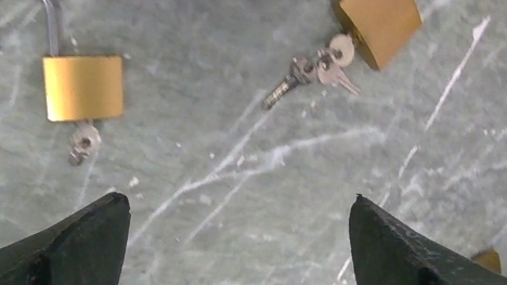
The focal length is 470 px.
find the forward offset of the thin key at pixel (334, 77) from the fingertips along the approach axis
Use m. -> about 0.150 m
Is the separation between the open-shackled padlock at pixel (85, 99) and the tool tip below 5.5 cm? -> no
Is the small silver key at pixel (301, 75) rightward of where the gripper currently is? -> yes
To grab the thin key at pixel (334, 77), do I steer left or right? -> right
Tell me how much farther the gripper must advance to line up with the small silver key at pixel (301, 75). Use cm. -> about 14.2 cm
